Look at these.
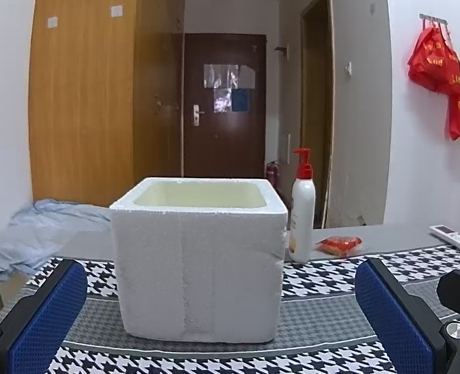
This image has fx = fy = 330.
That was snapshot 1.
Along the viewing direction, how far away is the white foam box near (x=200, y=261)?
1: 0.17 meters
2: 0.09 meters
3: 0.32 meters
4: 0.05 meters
3
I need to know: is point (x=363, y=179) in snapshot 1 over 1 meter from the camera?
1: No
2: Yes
2
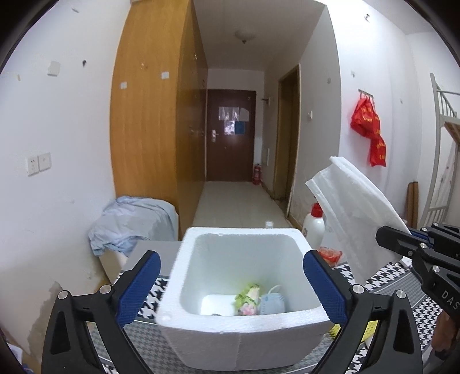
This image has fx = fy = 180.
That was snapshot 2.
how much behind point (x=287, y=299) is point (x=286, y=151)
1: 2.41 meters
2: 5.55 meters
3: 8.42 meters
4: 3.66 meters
1
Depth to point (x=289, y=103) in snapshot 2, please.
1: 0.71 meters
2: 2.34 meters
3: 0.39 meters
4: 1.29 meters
2
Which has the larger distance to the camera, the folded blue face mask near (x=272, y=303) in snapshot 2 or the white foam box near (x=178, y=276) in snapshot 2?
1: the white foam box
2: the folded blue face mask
2
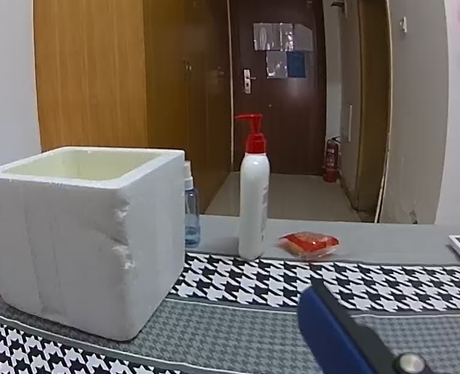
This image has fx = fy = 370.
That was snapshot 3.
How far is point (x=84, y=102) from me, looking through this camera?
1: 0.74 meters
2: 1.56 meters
2
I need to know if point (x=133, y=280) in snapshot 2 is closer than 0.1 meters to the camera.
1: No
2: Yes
2
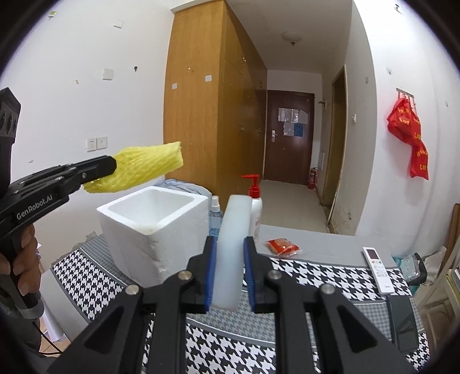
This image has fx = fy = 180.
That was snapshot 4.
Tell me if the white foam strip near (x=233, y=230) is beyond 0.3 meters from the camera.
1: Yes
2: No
2
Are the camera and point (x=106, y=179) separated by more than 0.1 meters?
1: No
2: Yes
2
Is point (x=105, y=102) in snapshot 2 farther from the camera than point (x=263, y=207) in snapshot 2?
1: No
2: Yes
1
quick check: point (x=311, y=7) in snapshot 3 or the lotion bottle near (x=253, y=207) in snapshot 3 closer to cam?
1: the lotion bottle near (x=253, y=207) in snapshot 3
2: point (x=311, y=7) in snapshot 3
1
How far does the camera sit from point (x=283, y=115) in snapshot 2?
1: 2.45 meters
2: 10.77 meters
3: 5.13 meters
1
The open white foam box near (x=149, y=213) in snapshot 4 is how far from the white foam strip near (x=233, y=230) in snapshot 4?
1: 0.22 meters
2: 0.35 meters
2
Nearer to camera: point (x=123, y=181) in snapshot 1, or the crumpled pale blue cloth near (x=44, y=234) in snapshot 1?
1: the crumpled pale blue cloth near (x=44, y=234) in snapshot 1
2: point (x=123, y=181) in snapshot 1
1
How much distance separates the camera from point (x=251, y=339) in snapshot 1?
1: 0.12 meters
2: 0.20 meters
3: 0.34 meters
3
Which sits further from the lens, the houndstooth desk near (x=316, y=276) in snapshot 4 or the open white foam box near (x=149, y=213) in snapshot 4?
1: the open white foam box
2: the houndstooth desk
1
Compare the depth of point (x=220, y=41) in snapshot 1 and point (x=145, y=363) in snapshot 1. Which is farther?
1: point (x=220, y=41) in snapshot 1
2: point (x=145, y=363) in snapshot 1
1
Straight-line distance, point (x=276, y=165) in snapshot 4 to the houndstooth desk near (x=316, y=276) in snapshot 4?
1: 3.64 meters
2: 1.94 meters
1
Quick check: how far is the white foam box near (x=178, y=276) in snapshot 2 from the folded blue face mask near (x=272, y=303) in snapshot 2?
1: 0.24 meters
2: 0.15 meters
2
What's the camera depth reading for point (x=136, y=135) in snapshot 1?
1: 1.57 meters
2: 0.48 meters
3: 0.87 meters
1
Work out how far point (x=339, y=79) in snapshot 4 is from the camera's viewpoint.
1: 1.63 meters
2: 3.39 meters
1
